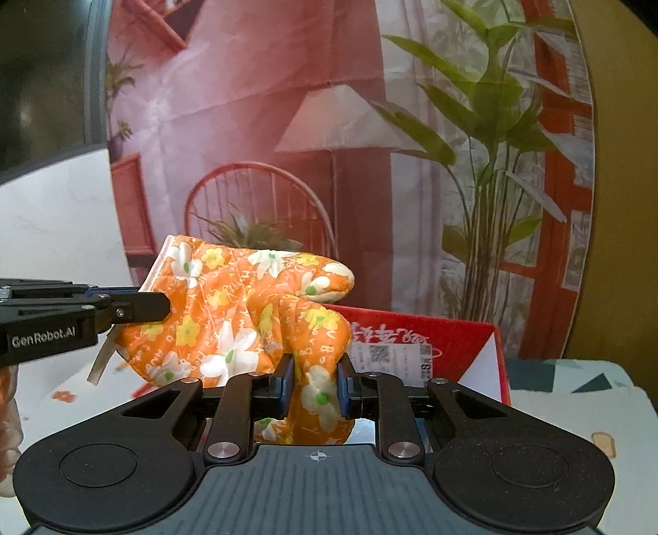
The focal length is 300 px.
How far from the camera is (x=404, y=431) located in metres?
0.063

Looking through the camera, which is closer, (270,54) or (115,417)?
(115,417)

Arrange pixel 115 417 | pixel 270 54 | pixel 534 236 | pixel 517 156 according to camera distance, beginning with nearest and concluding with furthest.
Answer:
1. pixel 115 417
2. pixel 517 156
3. pixel 534 236
4. pixel 270 54

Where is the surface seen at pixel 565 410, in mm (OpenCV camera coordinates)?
(344, 170, 289)

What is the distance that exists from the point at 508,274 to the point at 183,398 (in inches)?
22.17

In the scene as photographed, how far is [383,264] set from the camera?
1.916 feet

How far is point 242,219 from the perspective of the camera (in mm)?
657

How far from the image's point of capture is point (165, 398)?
78 millimetres

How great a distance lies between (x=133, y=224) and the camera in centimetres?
81.0

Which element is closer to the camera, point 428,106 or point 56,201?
point 428,106

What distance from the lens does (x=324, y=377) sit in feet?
0.422

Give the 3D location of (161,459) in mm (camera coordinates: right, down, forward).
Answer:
(-31, 35, 50)

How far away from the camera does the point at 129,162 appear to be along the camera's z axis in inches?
28.51

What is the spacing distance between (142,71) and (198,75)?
23.6 centimetres

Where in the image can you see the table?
(576, 383)

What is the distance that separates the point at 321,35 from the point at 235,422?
619 millimetres

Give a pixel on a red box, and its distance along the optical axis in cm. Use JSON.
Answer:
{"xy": [465, 329], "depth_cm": 30.6}

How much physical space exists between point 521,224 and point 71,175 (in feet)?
4.433

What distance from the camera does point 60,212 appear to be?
2.719 ft
